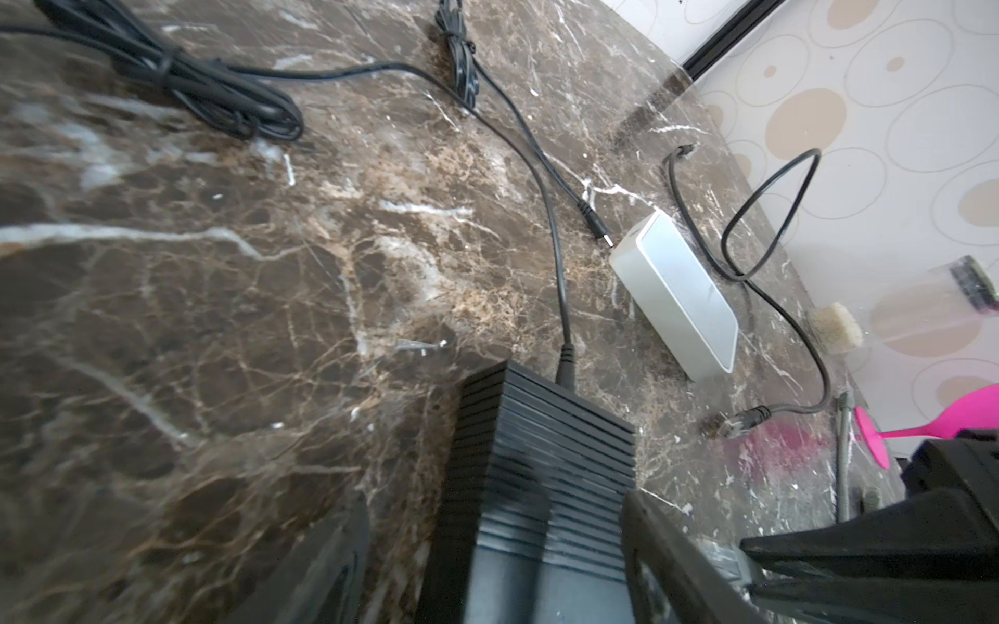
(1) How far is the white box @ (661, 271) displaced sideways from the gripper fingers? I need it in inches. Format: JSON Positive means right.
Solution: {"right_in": 4.2}
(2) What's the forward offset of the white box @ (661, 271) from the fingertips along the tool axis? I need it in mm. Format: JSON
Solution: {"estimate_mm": 143}
